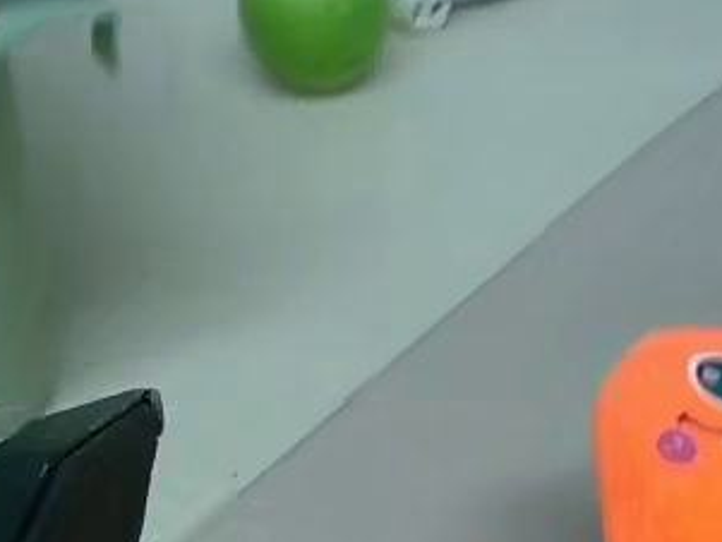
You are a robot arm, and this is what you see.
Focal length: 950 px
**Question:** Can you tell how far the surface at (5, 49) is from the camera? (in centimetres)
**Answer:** 24.4 cm, roughly.

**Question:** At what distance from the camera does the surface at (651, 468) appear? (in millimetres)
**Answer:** It's about 196 mm away.

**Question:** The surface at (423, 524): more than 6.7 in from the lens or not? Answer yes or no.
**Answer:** Yes

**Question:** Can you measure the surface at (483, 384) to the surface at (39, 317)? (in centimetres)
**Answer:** Around 16.0 cm.

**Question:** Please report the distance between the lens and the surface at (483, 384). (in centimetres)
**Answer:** Its depth is about 35.6 cm.

